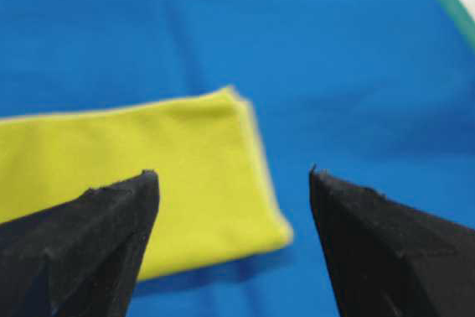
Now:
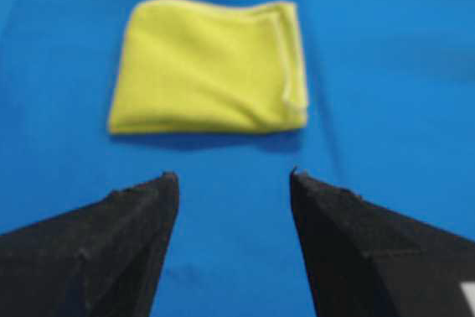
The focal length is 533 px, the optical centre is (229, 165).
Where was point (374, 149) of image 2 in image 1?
[300, 285]
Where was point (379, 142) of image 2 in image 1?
[306, 274]
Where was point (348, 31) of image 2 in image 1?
[258, 105]
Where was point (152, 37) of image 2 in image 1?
[12, 163]
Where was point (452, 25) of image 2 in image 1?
[381, 77]
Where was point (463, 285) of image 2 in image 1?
on the gripper
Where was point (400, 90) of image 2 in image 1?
hidden
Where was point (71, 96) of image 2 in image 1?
out of view
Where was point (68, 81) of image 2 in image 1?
out of view
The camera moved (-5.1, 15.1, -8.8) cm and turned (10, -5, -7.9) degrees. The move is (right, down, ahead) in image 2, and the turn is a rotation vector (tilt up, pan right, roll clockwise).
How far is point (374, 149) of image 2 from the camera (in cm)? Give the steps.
In image 1: (300, 285)
Lens distortion: small
Without the rotation = (300, 285) rotated by (-10, 5, 7.9) degrees = (328, 403)
Parallax in y = 403 - 149 = 254 px
Pixels from centre = 403 - 165 = 238 px
Depth = (focal length * move down - pixels from centre * move ahead) / parallax = (533 * 15.1 - 238 * (-8.8)) / 254 = (8048.3 - (-2094.4)) / 254 = 10142.7 / 254 = 39.9 cm
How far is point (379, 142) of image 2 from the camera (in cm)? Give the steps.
In image 1: (306, 274)
Lens distortion: small
Without the rotation = (306, 274) rotated by (-10, 5, 7.9) degrees = (336, 392)
Parallax in y = 392 - 142 = 250 px
Pixels from centre = 392 - 165 = 227 px
Depth = (focal length * move down - pixels from centre * move ahead) / parallax = (533 * 15.1 - 227 * (-8.8)) / 250 = (8048.3 - (-1997.6)) / 250 = 10045.9 / 250 = 40.2 cm
